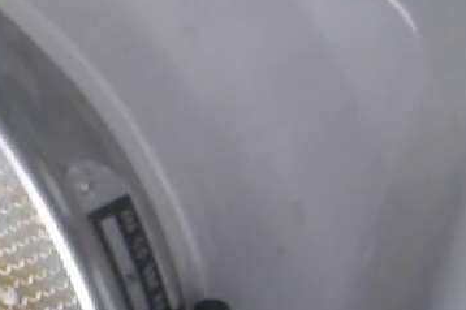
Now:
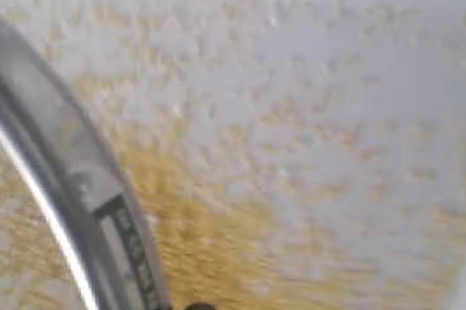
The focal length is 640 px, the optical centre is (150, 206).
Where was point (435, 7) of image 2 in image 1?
out of view
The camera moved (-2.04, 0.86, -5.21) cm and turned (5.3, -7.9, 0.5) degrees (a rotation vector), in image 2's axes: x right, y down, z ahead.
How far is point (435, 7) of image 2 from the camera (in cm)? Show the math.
Match in image 1: out of view, so can't triangulate
Estimated depth ≈ 14.8 cm
